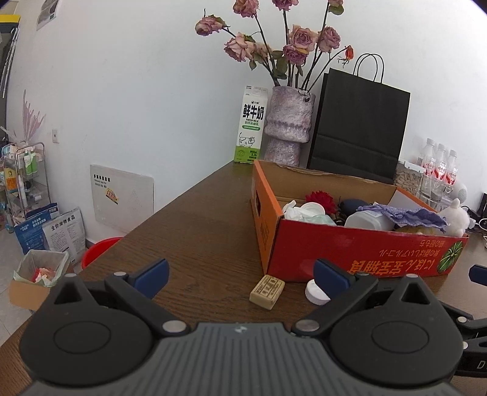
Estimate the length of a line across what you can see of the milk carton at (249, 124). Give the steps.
True size ≈ 7.1 cm
Opposite edges: (239, 123), (263, 127)
Size in pixels = √((263 - 239)² + (127 - 123)²) = 24 px
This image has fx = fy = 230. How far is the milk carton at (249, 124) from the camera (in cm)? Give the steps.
Distance = focal length × true size / size in pixels = 230 × 7.1 / 24 = 68.0 cm
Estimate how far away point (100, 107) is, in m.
0.84
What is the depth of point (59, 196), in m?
1.14
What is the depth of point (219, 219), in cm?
32.7
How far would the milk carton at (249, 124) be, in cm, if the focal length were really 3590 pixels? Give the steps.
Distance = focal length × true size / size in pixels = 3590 × 7.1 / 24 = 1062.0 cm
